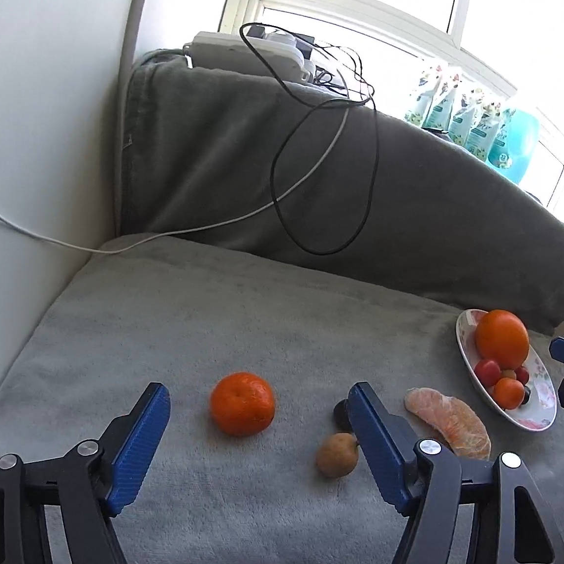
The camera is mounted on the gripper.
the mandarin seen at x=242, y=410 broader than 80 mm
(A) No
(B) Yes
A
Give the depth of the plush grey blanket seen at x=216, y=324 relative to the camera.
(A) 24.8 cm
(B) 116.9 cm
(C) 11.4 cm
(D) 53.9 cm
A
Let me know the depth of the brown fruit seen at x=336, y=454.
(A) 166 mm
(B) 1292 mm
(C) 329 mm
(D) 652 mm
A
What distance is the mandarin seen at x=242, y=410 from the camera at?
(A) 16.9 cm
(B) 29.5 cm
A
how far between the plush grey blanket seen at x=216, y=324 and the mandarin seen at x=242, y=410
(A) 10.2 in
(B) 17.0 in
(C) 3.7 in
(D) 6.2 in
C
